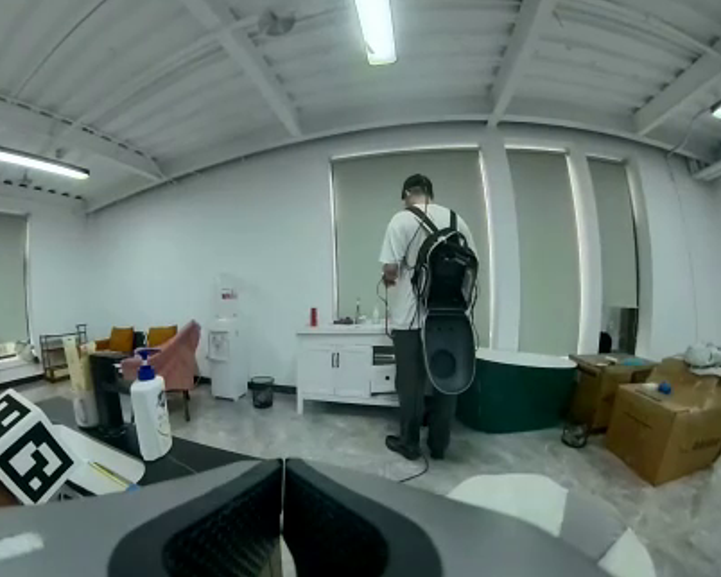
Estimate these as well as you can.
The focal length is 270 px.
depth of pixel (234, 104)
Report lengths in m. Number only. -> 2.10
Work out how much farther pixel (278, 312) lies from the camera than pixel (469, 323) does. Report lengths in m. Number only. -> 1.11
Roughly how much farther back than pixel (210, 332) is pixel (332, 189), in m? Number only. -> 0.40
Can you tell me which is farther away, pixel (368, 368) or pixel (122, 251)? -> pixel (122, 251)
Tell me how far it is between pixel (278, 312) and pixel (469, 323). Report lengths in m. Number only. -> 1.82
